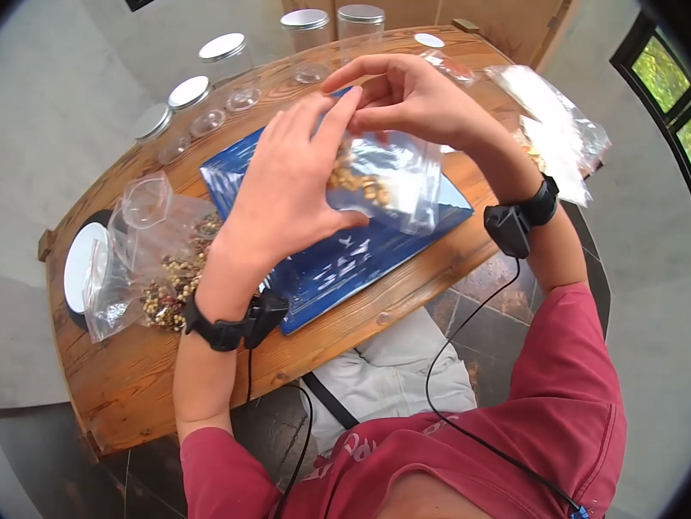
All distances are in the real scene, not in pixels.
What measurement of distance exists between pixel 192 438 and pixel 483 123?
0.41m

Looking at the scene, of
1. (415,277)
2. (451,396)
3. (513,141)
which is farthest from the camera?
(451,396)

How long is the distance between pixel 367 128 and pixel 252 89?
40.2 cm

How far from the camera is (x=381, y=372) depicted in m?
0.43

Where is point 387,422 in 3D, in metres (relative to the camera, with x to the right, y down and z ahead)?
(0.067, 0.242, 0.342)

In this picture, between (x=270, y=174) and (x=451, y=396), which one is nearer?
(x=270, y=174)

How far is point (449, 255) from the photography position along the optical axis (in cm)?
35.9

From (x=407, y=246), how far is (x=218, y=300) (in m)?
0.25

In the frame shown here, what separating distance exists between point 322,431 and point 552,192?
1.579 feet

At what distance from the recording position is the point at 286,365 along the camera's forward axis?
323mm

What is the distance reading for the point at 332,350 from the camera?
0.33m

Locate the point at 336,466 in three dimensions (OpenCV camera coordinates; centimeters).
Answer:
(-0.6, 21.4, 21.4)

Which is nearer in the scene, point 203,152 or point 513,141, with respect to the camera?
point 513,141

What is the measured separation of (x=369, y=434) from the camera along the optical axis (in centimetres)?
30.4

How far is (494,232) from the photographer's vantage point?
0.23 m

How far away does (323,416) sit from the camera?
0.40m

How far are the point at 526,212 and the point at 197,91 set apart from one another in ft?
1.68

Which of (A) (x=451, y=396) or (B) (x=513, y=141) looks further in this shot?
(A) (x=451, y=396)

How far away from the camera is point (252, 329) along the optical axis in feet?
0.82

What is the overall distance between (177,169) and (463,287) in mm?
1128

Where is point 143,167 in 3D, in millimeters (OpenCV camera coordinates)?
(-419, -202, 415)

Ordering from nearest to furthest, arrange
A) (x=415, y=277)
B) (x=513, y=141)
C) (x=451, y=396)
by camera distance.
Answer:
(x=513, y=141) < (x=415, y=277) < (x=451, y=396)

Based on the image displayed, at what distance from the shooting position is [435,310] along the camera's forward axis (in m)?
1.07
